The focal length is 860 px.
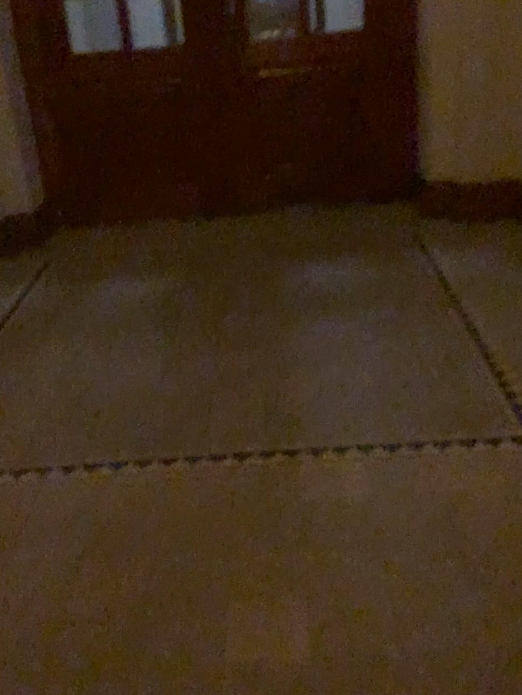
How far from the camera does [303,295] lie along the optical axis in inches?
160

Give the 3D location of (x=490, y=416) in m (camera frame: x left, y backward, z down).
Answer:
(-0.76, -2.88, 0.23)

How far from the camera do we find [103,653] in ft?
6.64

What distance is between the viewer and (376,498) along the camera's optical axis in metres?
2.51

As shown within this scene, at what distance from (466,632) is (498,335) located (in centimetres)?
169

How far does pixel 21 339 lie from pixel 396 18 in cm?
284

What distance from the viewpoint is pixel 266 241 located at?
490 cm

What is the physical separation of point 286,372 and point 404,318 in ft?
2.22

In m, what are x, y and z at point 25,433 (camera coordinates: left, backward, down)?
(0.82, -3.03, 0.30)

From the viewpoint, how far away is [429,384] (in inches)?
123

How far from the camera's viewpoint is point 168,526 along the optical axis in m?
2.47

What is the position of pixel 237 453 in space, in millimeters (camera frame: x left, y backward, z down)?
(75, -2798, 340)

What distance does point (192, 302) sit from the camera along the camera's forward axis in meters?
4.09

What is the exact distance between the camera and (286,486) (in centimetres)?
261

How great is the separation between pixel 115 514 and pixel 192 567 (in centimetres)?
36

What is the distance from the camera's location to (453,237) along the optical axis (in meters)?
4.67
